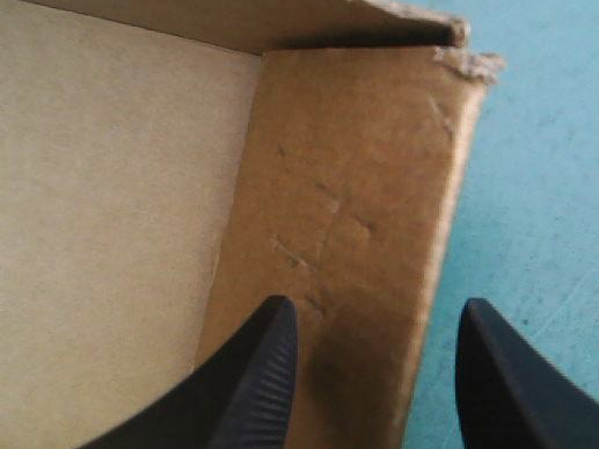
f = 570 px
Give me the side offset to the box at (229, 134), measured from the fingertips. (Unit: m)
Left: 0.05 metres.

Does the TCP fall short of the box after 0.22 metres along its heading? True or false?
False.

